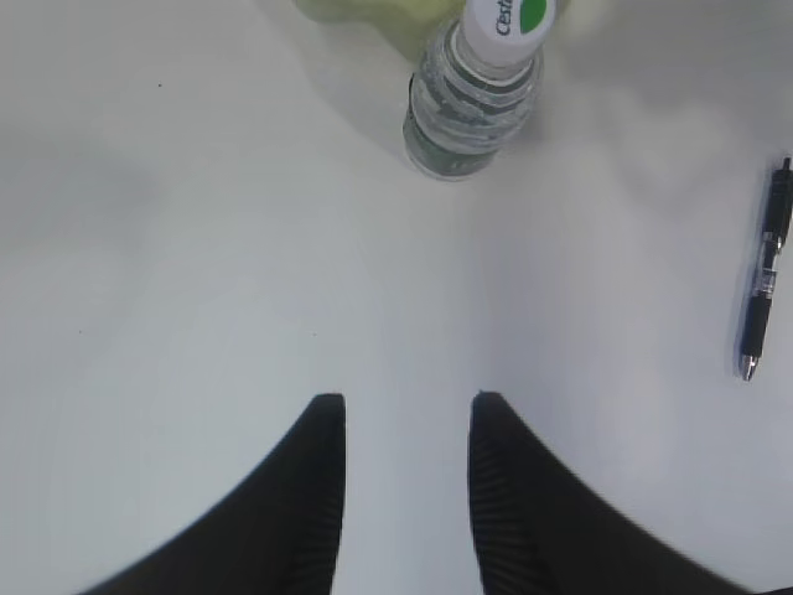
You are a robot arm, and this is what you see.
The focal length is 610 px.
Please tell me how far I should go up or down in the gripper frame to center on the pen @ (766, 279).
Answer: down 6.9 cm
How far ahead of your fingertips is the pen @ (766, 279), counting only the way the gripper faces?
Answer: ~27.5 cm
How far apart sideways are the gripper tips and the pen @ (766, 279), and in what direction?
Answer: right 23.6 cm
